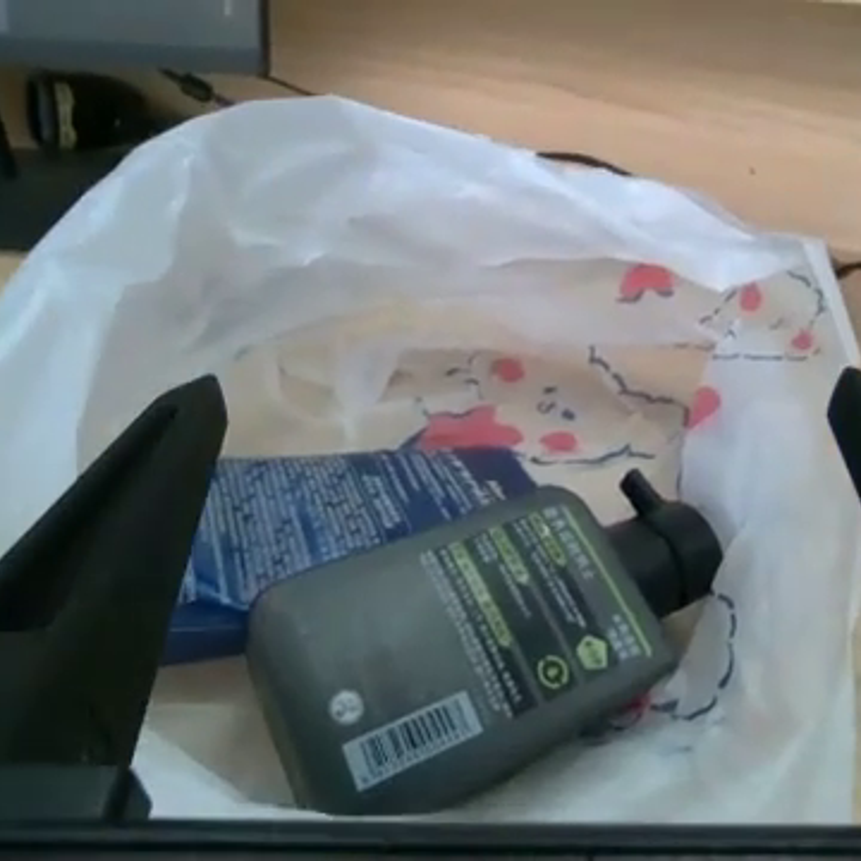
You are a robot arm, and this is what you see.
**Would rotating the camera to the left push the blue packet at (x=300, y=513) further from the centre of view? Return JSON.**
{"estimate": "no"}

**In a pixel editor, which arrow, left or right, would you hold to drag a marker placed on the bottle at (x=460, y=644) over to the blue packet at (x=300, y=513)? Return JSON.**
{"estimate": "left"}

